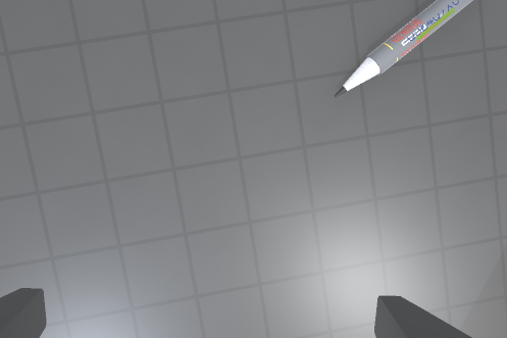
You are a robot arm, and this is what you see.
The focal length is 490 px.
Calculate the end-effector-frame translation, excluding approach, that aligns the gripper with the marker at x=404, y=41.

116 mm to the right, 67 mm up

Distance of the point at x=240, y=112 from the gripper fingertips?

about 223 mm

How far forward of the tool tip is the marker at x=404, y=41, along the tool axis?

about 225 mm

